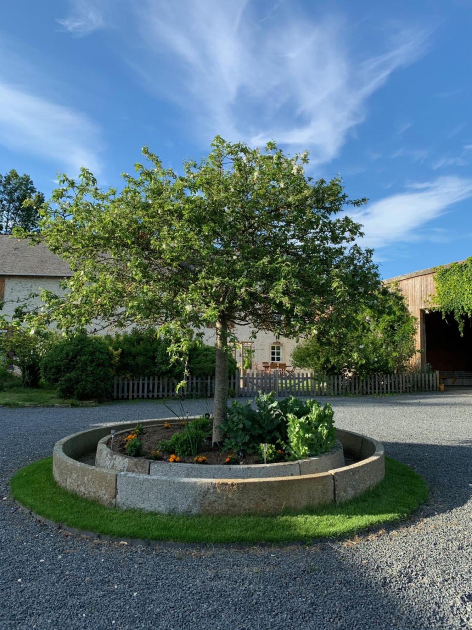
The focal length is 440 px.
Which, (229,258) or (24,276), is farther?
(24,276)

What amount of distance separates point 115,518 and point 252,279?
279 cm

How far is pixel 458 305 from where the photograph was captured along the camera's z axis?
18.1 m

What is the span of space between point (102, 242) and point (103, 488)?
278cm

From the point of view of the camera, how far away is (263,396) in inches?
239

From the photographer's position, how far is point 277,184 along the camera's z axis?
5410 mm

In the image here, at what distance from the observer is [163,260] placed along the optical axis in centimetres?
545

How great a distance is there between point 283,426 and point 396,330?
1561cm

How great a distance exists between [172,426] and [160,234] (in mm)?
3543

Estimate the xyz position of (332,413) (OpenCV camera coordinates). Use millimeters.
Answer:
(1218, 1246, 5551)

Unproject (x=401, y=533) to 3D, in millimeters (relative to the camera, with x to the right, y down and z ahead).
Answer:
(1601, 2106, 4234)

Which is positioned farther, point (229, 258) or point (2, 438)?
point (2, 438)

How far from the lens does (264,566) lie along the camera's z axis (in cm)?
351

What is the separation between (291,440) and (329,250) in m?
2.43

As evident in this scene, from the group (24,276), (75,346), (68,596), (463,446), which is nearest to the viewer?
(68,596)

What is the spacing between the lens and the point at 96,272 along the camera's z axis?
218 inches

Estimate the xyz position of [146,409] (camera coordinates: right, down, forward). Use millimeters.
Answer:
(-2642, 2791, 12977)

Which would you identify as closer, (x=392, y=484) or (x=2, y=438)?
(x=392, y=484)

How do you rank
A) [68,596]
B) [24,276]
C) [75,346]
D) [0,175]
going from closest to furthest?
1. [68,596]
2. [75,346]
3. [24,276]
4. [0,175]

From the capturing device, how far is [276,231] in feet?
18.2

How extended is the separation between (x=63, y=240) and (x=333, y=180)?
3.52 m

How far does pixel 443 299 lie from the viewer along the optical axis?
18516mm

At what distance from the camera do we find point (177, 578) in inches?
131
